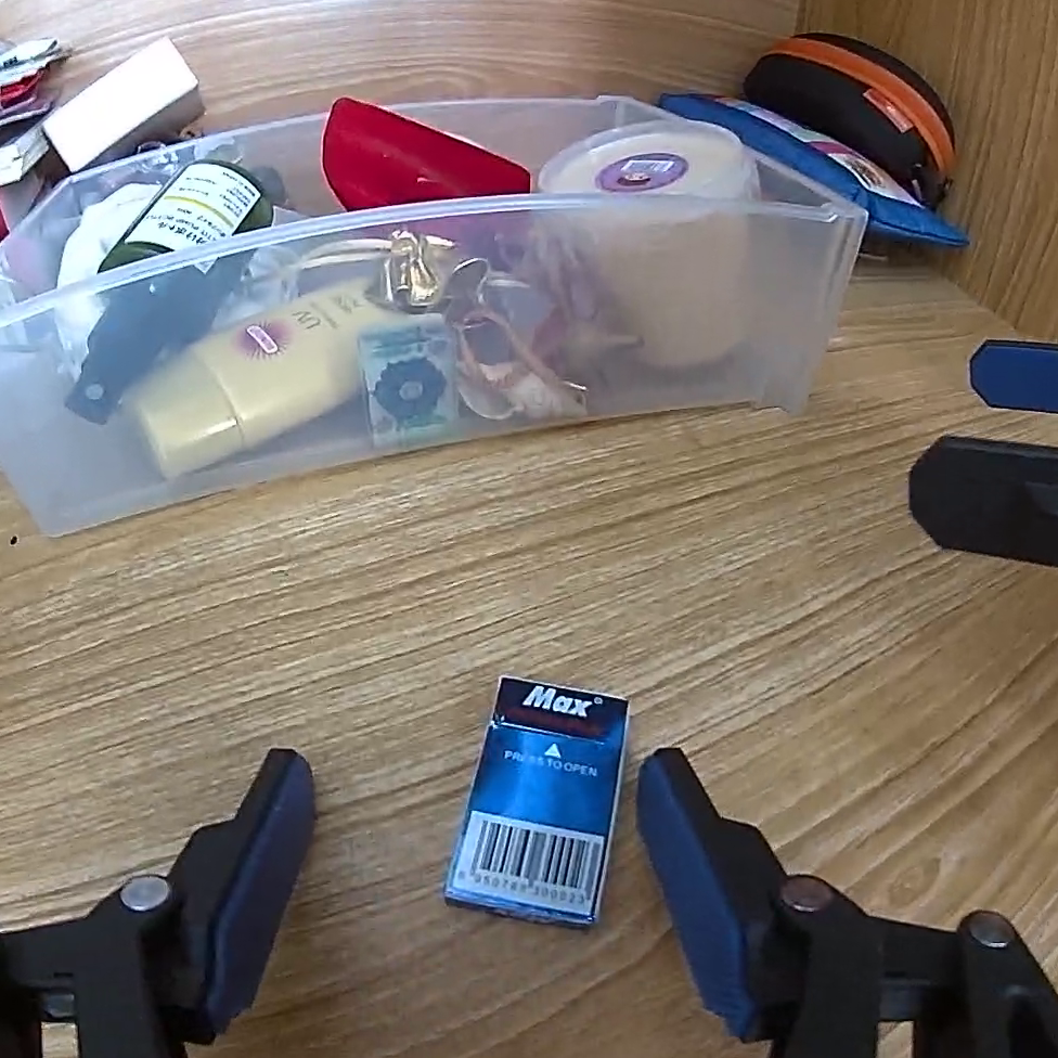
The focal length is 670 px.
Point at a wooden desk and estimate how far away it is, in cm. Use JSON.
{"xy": [372, 600], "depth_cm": 15.6}
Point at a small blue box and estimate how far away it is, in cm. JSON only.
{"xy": [540, 800], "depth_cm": 11.7}
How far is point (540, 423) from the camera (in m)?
0.19
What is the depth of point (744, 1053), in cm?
9.2
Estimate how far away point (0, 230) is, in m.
0.20
